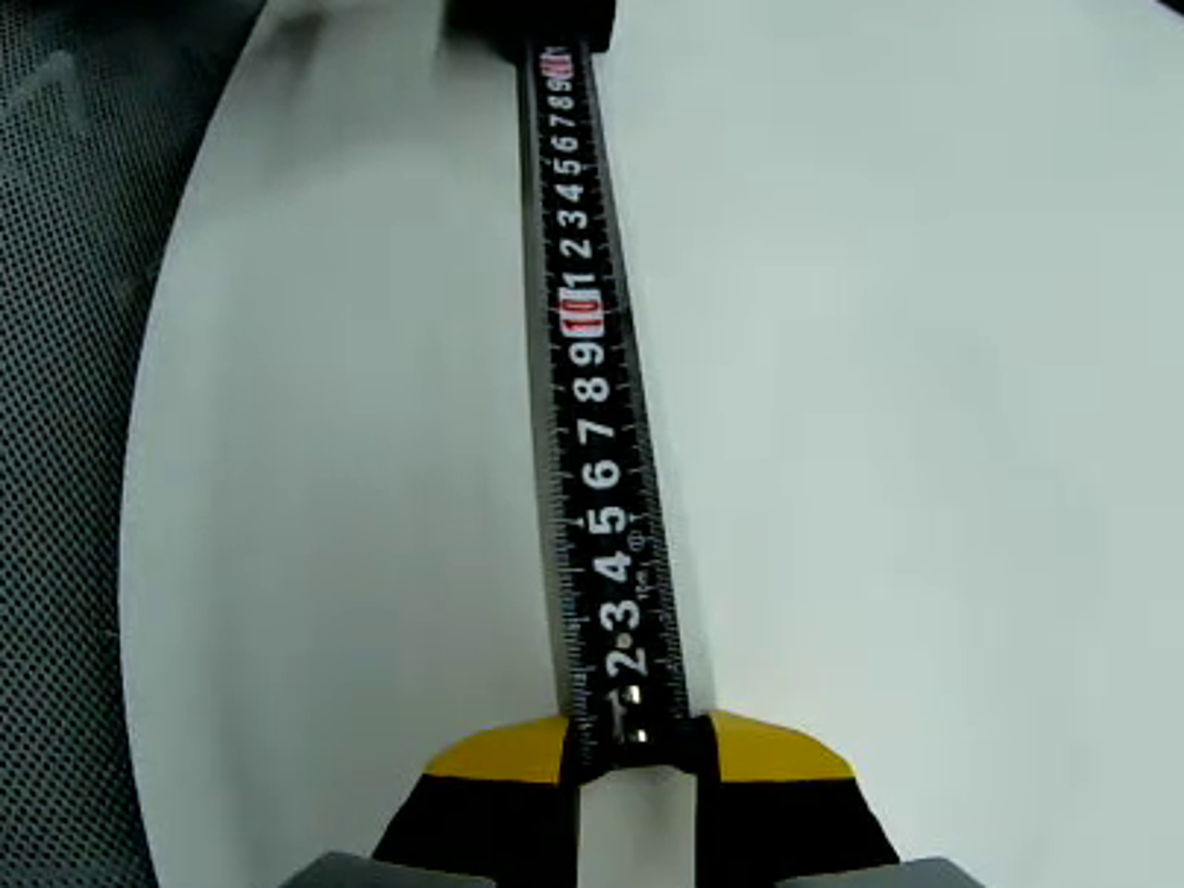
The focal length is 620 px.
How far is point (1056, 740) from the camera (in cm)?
11.5
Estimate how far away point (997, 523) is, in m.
0.13
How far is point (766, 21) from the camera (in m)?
0.19
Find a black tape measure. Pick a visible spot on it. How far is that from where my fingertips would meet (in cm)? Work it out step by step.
Where the fingertips would meet: at (657, 691), depth ≈ 12.5 cm
Black tape measure: at (605, 526), depth ≈ 11.9 cm
Forward = object depth − fingertip depth = 11.9 − 12.5 = -0.6 cm
Right of the fingertips ≈ -1.1 cm
Down from the fingertips ≈ -3.9 cm
Straight-line distance = √(forward² + right² + down²) = √((-0.6)² + (-1.1)² + (-3.9)²) = 4.1 cm
